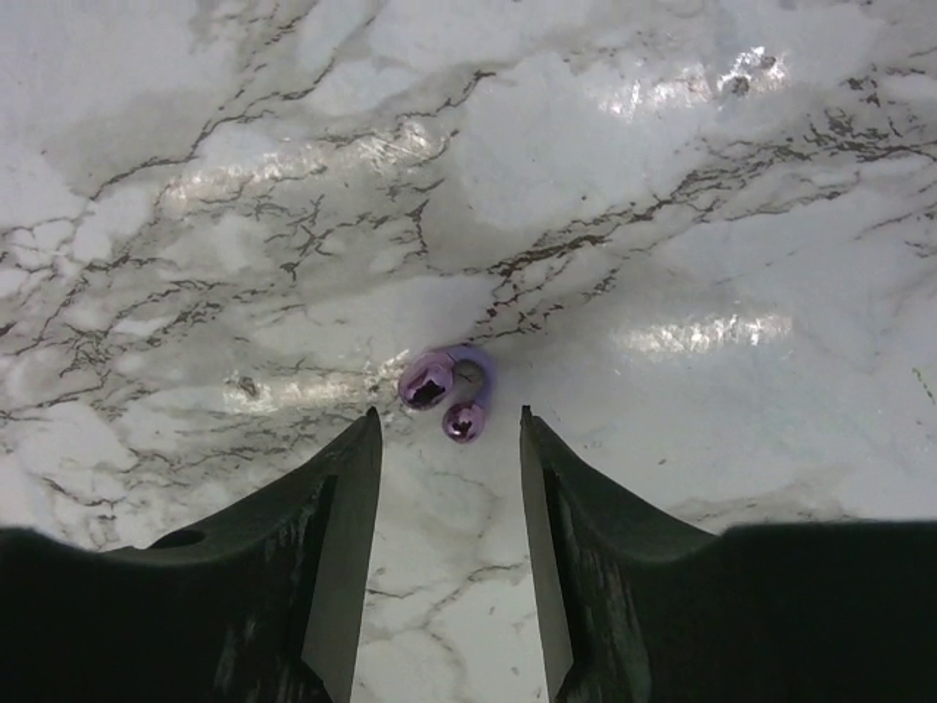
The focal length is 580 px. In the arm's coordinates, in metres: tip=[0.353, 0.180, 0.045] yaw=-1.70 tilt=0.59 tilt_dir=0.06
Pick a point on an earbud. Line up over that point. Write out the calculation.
Earbud: pixel (428, 381)
Spot straight below the gripper: (463, 393)
Error right in the image ≈ -0.009 m
Error up in the image ≈ 0.007 m
Image right, in the arm's axes = (cos(yaw), sin(yaw)) = (cos(-1.70), sin(-1.70)) = (-0.129, -0.992)
Image up, in the arm's axes = (-sin(yaw), cos(yaw)) = (0.992, -0.129)
Move = error right × image right + error up × image up = -0.009 × (-0.129, -0.992) + 0.007 × (0.992, -0.129) = (0.008, 0.008) m
Target = tip + move = (0.353, 0.180) + (0.008, 0.008) = (0.361, 0.188) m
Distance to move = √(0.008² + 0.008²) = 0.011 m
Lined up to begin with (within 0.02 m)? 0.011 < 0.02, so yes
